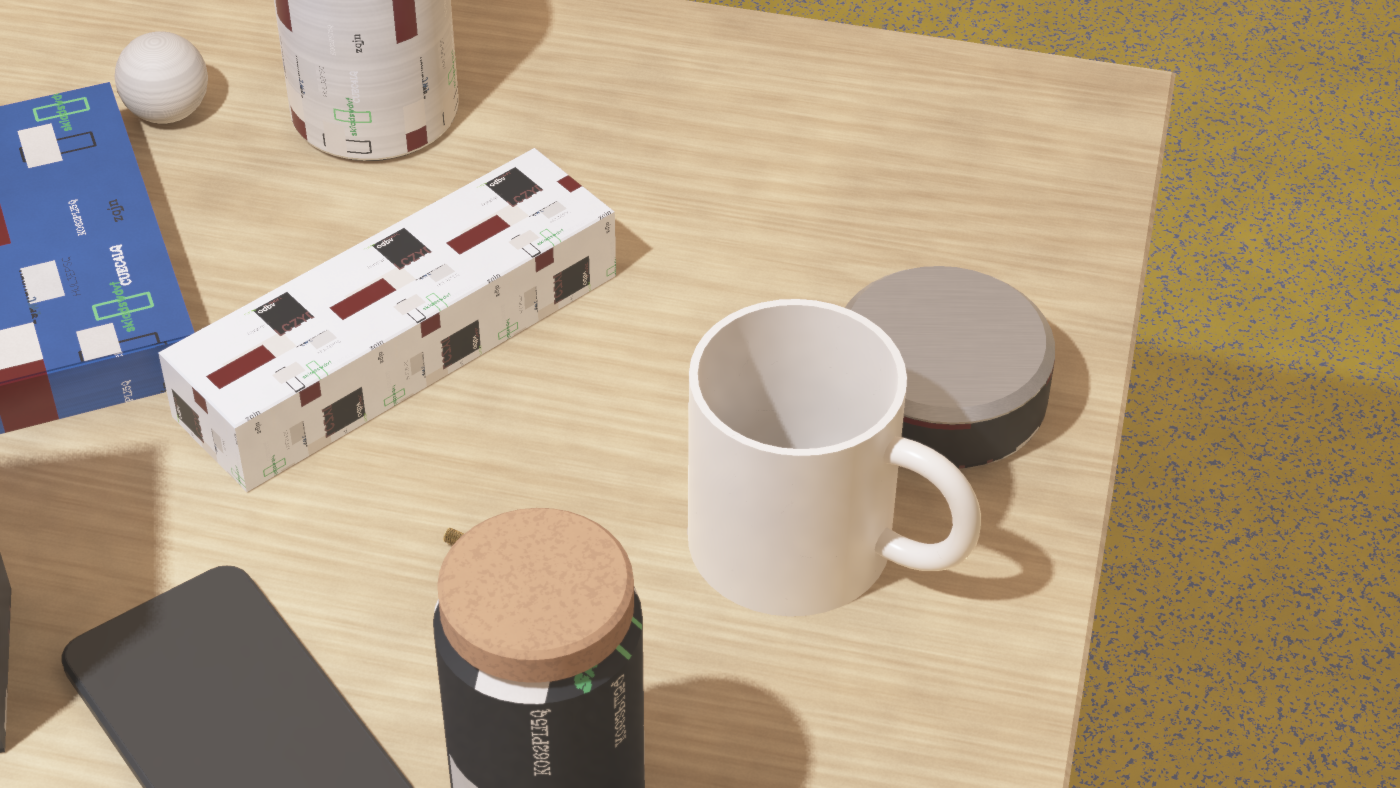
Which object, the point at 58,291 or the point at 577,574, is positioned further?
the point at 58,291

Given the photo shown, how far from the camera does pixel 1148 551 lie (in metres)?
1.717

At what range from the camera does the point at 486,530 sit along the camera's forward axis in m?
0.761

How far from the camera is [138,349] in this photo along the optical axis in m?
0.958

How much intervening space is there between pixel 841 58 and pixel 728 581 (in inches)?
12.58

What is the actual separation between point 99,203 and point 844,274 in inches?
12.10

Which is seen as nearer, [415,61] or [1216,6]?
[415,61]

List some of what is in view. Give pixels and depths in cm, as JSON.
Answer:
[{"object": "can", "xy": [965, 359], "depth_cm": 94.4}, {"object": "jar", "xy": [540, 655], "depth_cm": 72.9}]

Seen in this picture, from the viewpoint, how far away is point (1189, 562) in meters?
1.710

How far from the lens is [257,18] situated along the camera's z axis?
3.745 ft

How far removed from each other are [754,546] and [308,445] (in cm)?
18.7

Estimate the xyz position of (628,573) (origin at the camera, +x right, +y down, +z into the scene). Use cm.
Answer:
(-2.2, 5.4, 75.0)

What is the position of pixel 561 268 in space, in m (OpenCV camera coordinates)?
(-0.056, -0.050, 0.996)

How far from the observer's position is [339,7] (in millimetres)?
1008

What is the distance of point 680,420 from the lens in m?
0.969

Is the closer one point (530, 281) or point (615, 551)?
point (615, 551)

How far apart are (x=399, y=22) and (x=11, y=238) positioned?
180 millimetres

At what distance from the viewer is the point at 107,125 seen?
1.048 m
